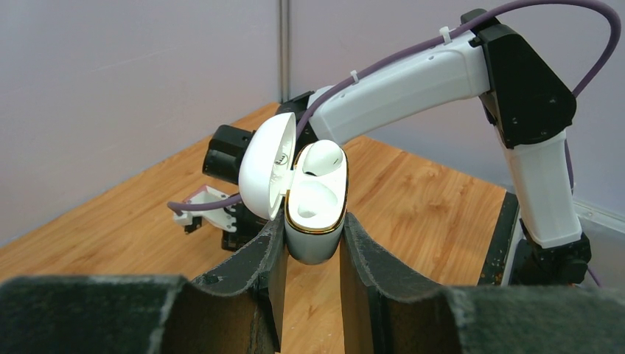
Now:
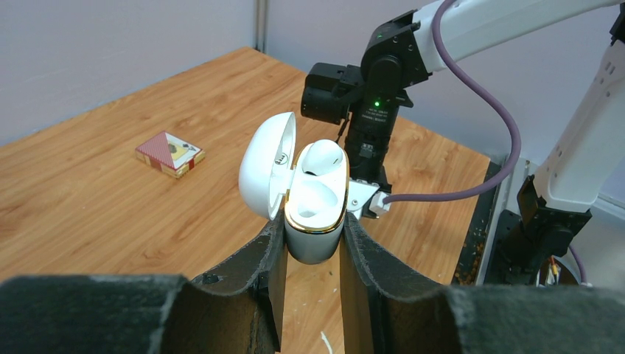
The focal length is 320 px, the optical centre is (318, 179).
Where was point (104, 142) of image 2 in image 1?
[156, 197]
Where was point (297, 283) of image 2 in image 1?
[322, 315]
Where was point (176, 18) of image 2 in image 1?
[213, 87]
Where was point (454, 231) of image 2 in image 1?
[471, 262]
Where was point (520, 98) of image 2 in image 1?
hidden
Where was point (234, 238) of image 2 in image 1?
hidden
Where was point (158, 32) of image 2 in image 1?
[199, 100]
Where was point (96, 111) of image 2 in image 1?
[150, 170]
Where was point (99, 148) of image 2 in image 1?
[153, 202]
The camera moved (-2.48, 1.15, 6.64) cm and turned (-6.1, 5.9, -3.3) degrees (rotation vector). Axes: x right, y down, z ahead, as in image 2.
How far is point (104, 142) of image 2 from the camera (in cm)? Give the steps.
In image 1: (156, 197)
Lens distortion: small
With the camera's turn undone = (156, 197) rotated by (6.1, -5.9, 3.3) degrees = (112, 152)
Parallax in y = 152 - 142 = 10 px
Pixels from centre = 152 - 179 = -27 px
Depth = (focal length * move down - pixels from centre * move ahead) / parallax = (320 * 1.15 - (-27) * 6.64) / 10 = (368 - (-179.28)) / 10 = 547.28 / 10 = 54.7 cm
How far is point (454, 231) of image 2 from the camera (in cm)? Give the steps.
In image 1: (471, 262)
Lens distortion: small
With the camera's turn undone = (471, 262) rotated by (6.1, -5.9, 3.3) degrees = (426, 231)
Parallax in x = 426 - 454 = -28 px
Pixels from centre = 426 - 318 = 108 px
Depth = (focal length * move right - pixels from centre * move ahead) / parallax = (320 * (-2.48) - 108 * 6.64) / (-28) = (-793.6 - 717.12) / (-28) = -1510.72 / (-28) = 54.0 cm
